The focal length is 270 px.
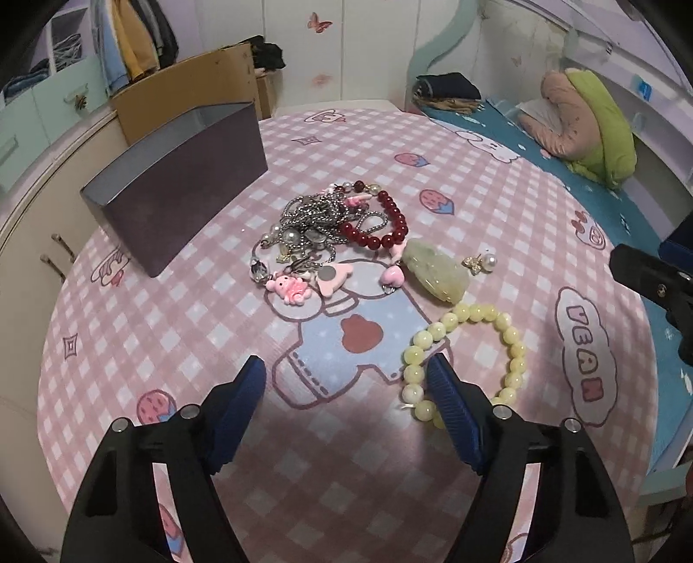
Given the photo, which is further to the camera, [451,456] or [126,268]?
[126,268]

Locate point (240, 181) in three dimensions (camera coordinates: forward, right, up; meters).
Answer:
(0.198, -0.090, 0.091)

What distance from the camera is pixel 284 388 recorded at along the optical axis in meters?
0.12

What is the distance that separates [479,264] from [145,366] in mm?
213

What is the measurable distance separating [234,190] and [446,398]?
208 mm

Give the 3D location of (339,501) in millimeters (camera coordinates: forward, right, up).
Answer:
(87, -4, -89)

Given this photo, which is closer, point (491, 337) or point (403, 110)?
point (491, 337)

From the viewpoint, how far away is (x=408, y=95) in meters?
1.23

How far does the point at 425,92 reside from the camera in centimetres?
105.4

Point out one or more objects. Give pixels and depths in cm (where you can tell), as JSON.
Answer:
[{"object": "tabletop", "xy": [130, 329], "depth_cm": 13.1}, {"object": "pale yellow bead bracelet", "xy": [468, 347]}]

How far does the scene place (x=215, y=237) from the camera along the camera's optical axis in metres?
0.17

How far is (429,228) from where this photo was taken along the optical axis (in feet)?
0.57

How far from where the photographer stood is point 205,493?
4.1 centimetres

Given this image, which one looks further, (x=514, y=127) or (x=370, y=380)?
(x=514, y=127)

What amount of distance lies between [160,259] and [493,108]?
1.88 meters

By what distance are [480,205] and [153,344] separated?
255mm

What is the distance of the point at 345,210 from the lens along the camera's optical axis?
165 millimetres

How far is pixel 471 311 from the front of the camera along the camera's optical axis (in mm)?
134
